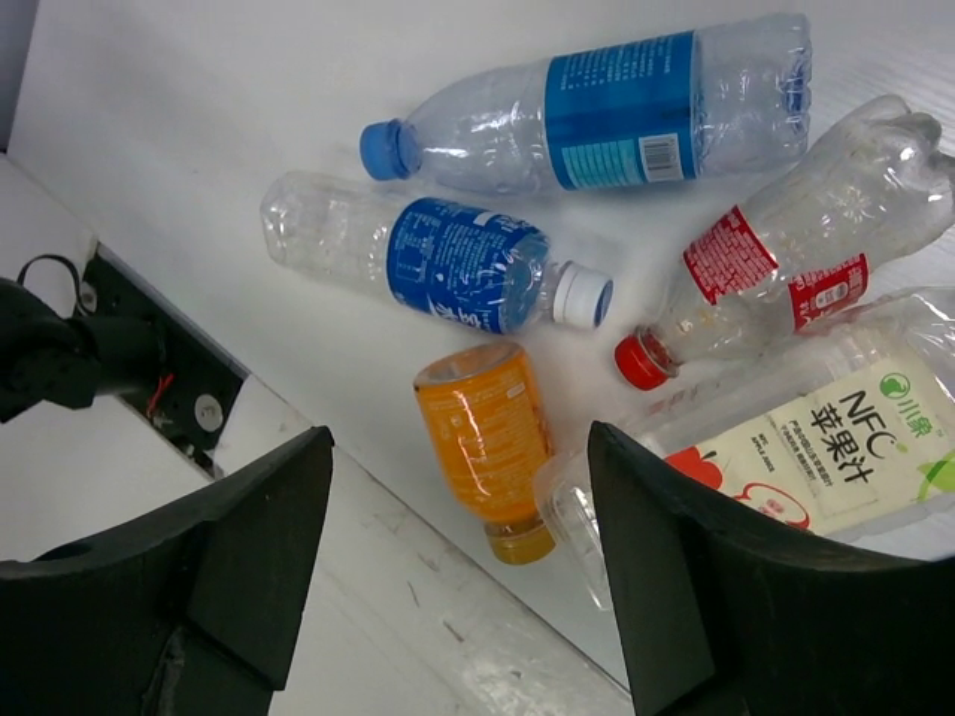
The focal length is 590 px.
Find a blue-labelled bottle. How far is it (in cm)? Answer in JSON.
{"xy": [705, 103], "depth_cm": 24.2}
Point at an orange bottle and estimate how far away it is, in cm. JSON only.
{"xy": [479, 399], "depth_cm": 28.9}
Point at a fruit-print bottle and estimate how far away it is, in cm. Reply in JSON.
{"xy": [827, 433], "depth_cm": 21.6}
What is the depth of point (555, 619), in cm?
36.2
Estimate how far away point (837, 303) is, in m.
0.24
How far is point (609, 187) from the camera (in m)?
0.29
